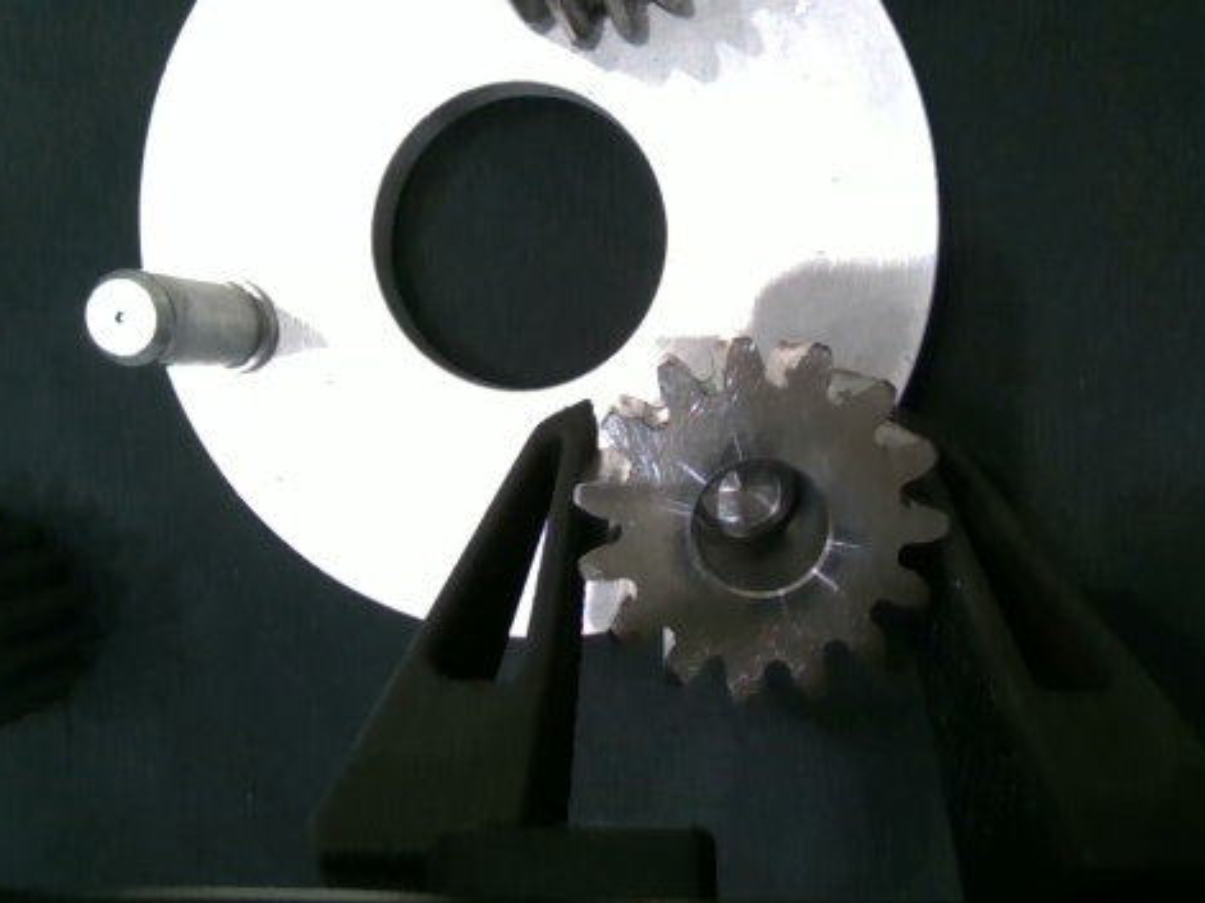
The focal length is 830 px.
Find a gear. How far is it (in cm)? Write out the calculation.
Position in the image: (756, 471)
Opposite edges: (738, 338), (778, 661)
Apparent size = sqrt((778 - 738)**2 + (661 - 338)**2) = 325 px
Real size ~ 3.7 cm
Distance = focal length * real size / apparent size = 830 * 3.7 / 325 = 9.4 cm
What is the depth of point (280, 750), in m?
0.162
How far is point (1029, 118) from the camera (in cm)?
13.5
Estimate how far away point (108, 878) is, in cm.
17.0
